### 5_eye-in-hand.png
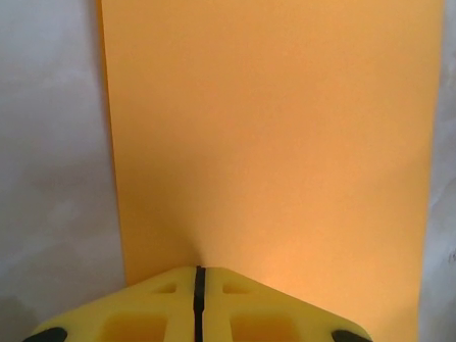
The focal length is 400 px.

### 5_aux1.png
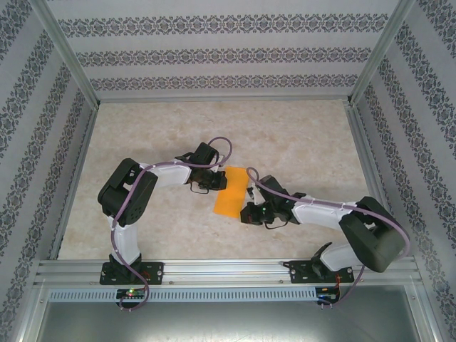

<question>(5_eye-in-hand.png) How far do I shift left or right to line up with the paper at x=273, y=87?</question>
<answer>right by 18 millimetres</answer>
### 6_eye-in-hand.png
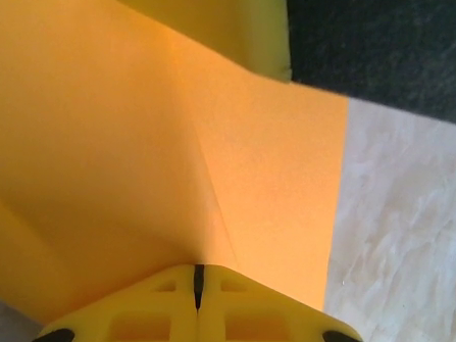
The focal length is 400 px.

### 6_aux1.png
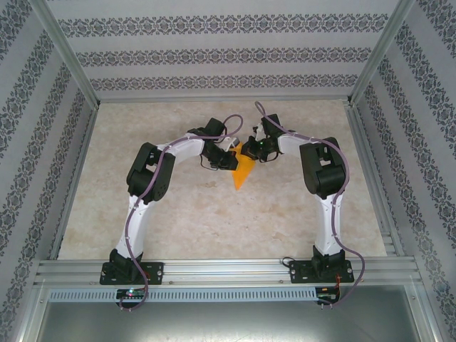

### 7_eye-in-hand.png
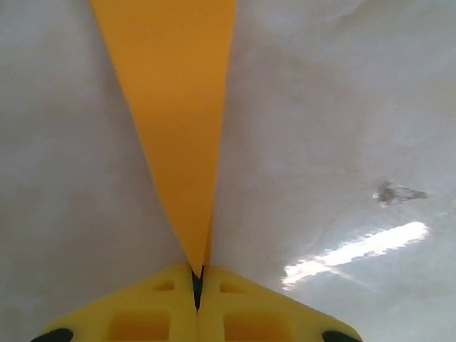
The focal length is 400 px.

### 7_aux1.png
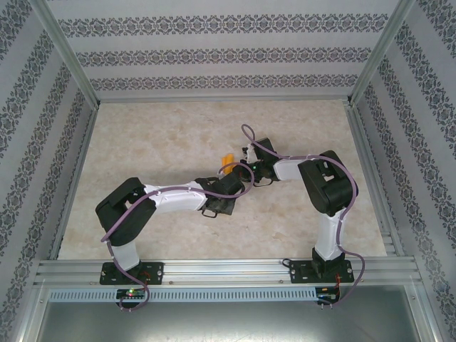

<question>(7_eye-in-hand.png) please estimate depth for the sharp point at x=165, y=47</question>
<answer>92 millimetres</answer>
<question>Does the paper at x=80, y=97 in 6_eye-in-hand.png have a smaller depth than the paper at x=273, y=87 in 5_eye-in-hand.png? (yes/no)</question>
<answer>yes</answer>
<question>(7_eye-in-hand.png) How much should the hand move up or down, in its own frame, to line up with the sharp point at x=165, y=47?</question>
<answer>up by 51 millimetres</answer>
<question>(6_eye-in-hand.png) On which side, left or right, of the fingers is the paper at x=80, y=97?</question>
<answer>left</answer>
